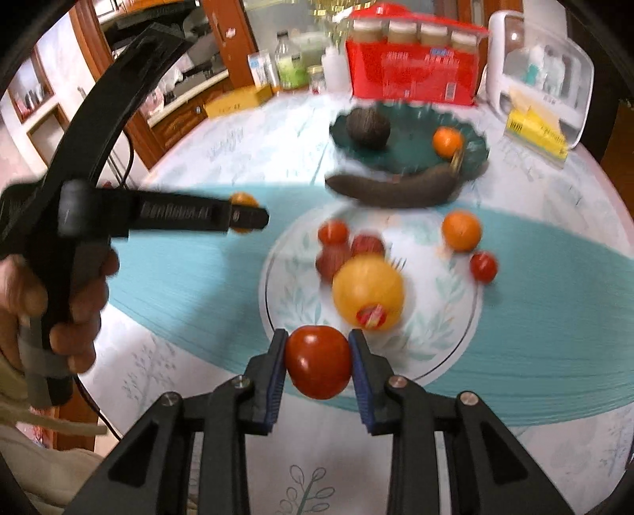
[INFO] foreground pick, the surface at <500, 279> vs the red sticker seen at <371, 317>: The red sticker seen at <371, 317>.
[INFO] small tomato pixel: <333, 233>
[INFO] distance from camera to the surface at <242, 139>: 410 mm.
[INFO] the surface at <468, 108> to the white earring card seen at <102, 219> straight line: Can't see any white earring card.
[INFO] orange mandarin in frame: Yes.
